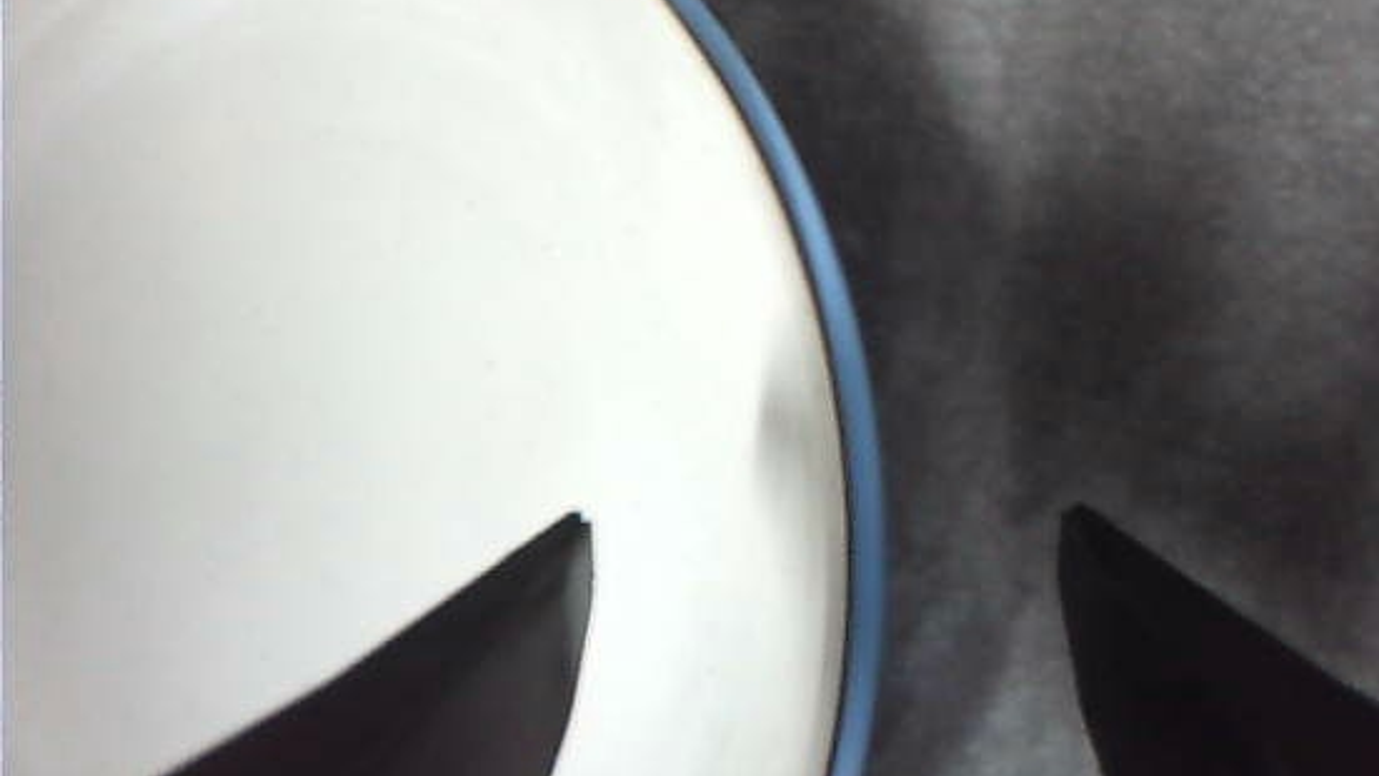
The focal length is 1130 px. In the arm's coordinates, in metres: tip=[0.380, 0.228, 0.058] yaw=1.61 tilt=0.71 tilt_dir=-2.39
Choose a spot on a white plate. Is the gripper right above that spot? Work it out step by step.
White plate: at (379, 309)
Where the gripper would land: (838, 546)
Gap right in the picture ≈ -0.085 m
Gap up in the picture ≈ 0.030 m
Picture right, in the arm's axes = (cos(yaw), sin(yaw)) = (cos(1.61), sin(1.61)) = (-0.039, 0.999)
Picture up, in the arm's axes = (-sin(yaw), cos(yaw)) = (-0.999, -0.039)
Move = gap right × picture right + gap up × picture up = -0.085 × (-0.039, 0.999) + 0.030 × (-0.999, -0.039) = (-0.027, -0.086) m
New position = tip + move = (0.380, 0.228) + (-0.027, -0.086) = (0.353, 0.142) m
Length of the move = √((-0.027)² + (-0.086)²) = 0.090 m
Lined up (within 0.02 m)? 0.090 ≥ 0.02, so no
